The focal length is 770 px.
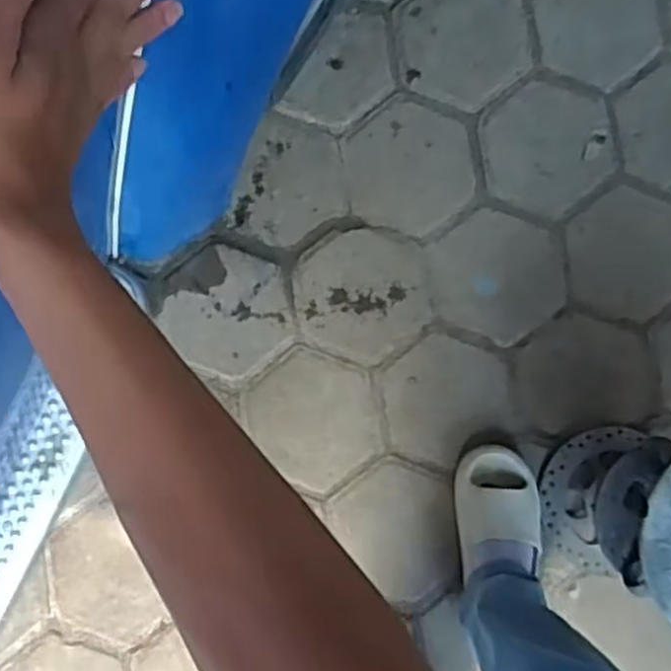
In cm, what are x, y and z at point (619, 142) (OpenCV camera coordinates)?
(40.8, -28.5, 119.4)

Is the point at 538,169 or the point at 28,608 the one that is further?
the point at 538,169

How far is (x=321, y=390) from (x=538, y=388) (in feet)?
1.029

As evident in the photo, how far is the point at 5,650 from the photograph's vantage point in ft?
3.374

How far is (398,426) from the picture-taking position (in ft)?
3.740

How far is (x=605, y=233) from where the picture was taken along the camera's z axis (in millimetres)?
1192

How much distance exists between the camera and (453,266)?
115.5cm

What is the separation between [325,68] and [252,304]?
0.365 m

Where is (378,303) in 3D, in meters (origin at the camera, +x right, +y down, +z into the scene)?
(0.058, -0.048, 1.137)

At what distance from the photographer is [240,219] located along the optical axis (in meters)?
1.115

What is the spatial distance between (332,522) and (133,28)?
859 mm

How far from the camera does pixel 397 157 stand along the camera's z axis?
3.789 feet

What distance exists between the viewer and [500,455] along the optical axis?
3.677 feet

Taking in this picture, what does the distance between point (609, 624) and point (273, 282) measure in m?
0.671

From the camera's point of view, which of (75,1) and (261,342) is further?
(261,342)

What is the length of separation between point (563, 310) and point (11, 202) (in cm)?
99.3

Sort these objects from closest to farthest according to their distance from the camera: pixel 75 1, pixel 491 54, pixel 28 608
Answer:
pixel 75 1 < pixel 28 608 < pixel 491 54

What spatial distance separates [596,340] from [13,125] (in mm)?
1028

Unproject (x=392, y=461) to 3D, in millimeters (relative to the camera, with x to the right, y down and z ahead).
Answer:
(77, 181, 1137)

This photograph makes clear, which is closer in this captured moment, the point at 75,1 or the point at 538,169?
the point at 75,1

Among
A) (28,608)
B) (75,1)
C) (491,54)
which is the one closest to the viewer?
(75,1)

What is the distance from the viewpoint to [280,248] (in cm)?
112.5

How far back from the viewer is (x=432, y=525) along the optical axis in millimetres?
1132
